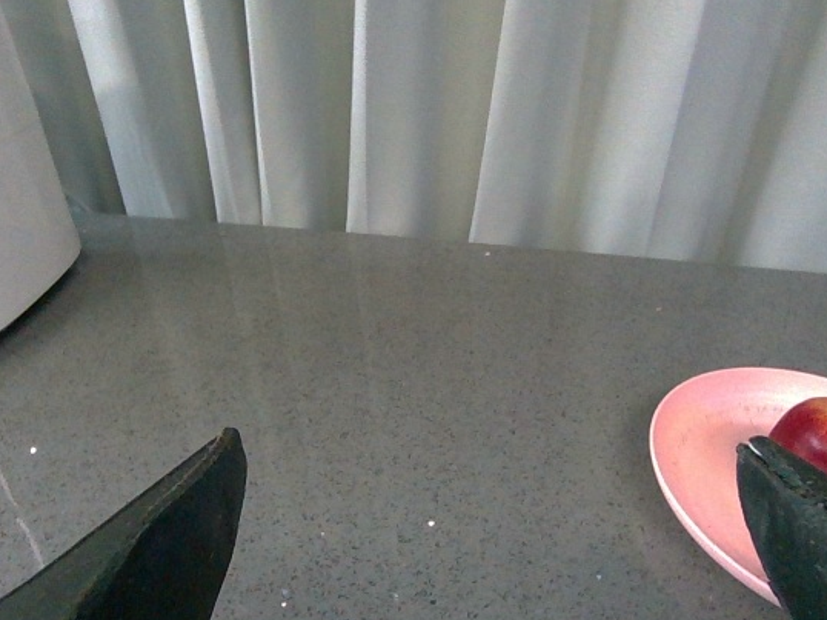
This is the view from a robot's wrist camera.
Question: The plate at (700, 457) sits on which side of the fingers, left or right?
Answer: Right

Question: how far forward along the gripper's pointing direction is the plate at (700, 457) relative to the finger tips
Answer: 24.6 cm

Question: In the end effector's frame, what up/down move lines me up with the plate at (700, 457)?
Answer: Down: 22.4 cm

